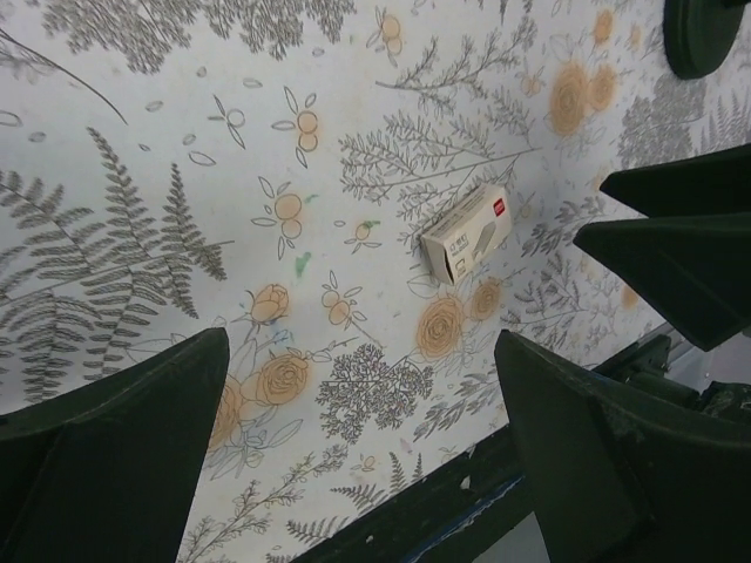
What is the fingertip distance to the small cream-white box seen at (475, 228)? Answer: 126 mm.
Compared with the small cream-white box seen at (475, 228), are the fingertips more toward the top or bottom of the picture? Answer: Bottom.
